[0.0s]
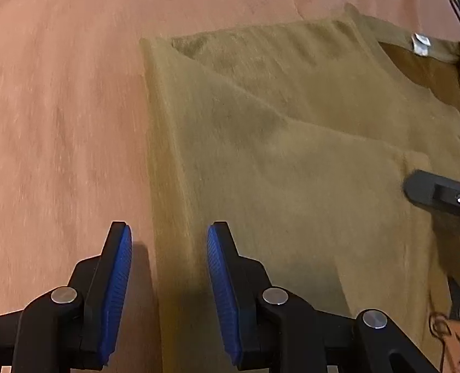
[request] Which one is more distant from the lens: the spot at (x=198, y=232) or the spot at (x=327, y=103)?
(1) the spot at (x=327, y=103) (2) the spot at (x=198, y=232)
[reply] 1
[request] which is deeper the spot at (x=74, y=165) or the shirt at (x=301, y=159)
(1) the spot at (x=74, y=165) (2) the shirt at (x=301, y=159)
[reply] 2
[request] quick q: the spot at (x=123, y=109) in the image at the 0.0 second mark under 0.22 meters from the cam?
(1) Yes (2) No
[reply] 1
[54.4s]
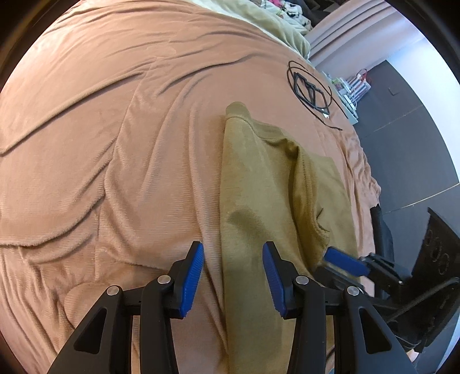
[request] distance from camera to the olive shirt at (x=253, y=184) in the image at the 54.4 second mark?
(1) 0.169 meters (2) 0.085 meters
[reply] 1
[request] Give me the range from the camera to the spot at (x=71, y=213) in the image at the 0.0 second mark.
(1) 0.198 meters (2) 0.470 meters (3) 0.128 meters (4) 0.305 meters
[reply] 3
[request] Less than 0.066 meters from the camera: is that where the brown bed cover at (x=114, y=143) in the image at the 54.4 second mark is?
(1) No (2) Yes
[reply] 1
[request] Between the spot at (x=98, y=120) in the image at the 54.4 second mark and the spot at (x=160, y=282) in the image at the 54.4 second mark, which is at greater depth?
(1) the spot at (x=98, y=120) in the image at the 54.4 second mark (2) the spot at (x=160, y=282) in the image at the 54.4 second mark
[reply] 1
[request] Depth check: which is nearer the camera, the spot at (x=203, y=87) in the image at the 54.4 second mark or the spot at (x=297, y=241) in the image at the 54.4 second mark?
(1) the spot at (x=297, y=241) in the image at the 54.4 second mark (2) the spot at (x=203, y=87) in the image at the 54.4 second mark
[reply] 1
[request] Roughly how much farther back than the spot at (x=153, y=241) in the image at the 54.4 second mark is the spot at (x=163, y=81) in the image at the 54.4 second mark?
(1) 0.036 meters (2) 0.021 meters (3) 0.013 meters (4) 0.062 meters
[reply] 4
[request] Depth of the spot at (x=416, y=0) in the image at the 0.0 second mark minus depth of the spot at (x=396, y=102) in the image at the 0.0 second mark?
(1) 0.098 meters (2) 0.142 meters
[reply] 1
